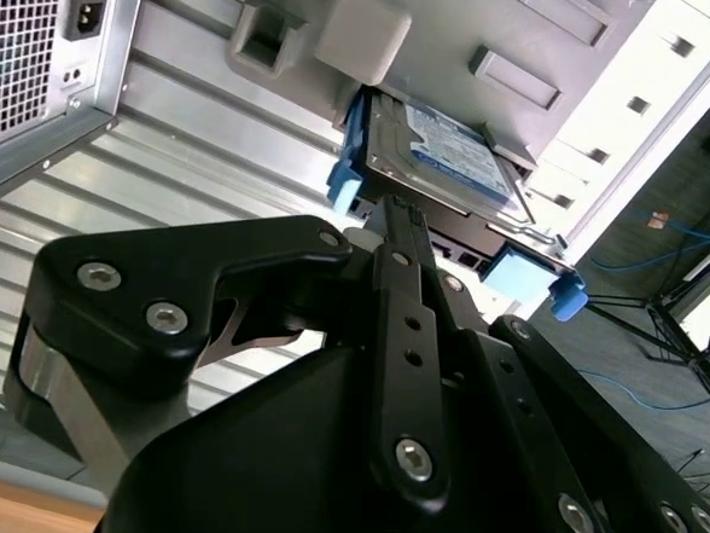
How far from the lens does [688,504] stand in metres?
0.081

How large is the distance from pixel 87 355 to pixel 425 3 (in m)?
0.279

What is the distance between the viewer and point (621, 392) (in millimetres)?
1589

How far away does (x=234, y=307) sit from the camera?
9.8cm

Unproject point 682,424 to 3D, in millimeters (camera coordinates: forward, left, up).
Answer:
(1666, -1157, -559)

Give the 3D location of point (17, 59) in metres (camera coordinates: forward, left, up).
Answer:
(0.226, 0.161, 0.099)

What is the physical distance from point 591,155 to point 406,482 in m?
0.334

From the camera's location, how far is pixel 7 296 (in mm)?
428

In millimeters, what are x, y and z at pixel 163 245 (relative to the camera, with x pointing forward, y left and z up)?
(88, 35, 4)

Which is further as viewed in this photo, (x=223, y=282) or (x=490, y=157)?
(x=490, y=157)

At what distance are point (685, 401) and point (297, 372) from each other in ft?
6.383

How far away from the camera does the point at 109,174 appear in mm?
358

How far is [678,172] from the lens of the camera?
1.164m

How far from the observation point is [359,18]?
161 millimetres

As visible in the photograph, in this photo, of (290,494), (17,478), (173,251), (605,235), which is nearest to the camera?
(290,494)

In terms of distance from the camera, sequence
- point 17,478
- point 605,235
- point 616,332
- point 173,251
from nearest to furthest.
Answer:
point 173,251
point 17,478
point 605,235
point 616,332

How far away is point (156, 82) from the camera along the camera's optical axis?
319mm

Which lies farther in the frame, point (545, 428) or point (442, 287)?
point (442, 287)

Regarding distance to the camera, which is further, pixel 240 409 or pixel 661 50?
pixel 661 50

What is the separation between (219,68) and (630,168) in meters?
0.295

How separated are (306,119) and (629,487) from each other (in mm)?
294

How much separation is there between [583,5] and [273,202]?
9.41 inches

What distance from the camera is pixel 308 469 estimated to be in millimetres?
65
